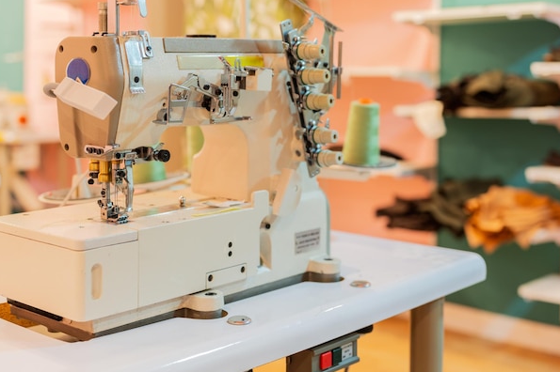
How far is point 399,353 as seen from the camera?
3538mm

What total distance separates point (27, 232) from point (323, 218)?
0.68 meters

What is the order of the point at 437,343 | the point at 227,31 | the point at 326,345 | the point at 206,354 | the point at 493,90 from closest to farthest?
the point at 206,354 → the point at 326,345 → the point at 437,343 → the point at 493,90 → the point at 227,31

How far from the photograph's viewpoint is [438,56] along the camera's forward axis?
3.88 meters

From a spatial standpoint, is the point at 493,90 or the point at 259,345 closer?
the point at 259,345

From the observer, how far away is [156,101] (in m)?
1.47

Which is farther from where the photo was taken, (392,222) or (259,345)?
(392,222)

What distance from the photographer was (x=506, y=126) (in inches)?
145

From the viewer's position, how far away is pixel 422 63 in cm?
397

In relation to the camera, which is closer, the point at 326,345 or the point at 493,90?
the point at 326,345

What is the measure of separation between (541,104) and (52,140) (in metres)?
3.27

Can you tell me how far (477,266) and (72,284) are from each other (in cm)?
103

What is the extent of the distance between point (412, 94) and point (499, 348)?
50.5 inches

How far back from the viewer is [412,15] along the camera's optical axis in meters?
3.66

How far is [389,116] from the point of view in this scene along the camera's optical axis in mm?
4120

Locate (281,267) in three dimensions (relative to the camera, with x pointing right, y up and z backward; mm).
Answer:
(4, -169, -1685)

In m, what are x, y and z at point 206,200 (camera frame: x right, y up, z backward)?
(-0.15, -0.03, -1.67)

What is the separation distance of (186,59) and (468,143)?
2.56 meters

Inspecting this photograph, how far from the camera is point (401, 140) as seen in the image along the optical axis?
409 cm

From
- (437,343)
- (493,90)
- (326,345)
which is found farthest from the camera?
(493,90)

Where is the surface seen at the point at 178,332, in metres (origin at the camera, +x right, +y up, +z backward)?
(-0.18, -0.25, -1.40)

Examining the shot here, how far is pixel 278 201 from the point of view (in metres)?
1.68

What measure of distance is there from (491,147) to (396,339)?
3.23ft
